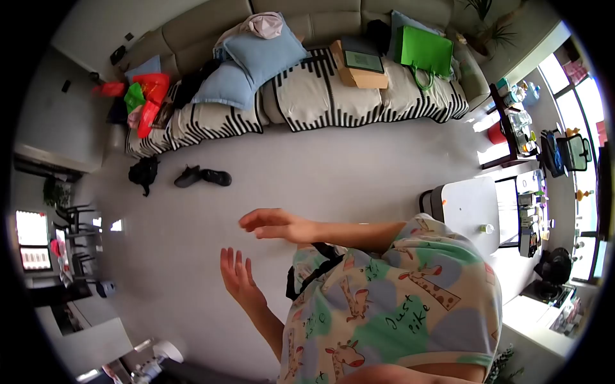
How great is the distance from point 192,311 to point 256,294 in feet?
7.128

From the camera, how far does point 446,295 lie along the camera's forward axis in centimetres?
14.5

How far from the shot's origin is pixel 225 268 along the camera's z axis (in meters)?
0.373

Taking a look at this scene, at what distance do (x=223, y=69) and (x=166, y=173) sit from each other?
46.06 inches

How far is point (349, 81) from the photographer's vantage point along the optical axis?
102.5 centimetres

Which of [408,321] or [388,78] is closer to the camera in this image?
[408,321]

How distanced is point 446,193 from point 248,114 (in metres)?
1.372

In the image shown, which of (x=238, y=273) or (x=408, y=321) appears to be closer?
(x=408, y=321)

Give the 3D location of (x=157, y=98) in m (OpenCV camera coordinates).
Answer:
(-1.334, -0.801, 1.155)

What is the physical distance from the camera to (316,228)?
356 millimetres

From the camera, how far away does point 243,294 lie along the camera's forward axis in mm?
345

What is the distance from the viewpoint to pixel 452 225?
42.02 inches

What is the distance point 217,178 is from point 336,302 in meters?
1.478

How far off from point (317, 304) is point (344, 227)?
15.2 cm

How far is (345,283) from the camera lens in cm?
27.2

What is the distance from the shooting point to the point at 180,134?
1222 mm

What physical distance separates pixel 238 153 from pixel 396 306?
158.6 centimetres

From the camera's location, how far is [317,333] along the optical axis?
0.230 metres

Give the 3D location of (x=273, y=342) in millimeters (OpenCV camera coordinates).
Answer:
(-89, 342, 343)

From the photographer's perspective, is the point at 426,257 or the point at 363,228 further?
the point at 363,228

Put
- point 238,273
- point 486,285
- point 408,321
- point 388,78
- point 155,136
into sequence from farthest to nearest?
point 155,136 > point 388,78 > point 238,273 > point 408,321 > point 486,285

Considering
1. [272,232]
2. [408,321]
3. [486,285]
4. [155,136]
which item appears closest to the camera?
[486,285]

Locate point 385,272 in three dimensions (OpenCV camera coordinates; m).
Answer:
(0.103, 0.116, 0.251)
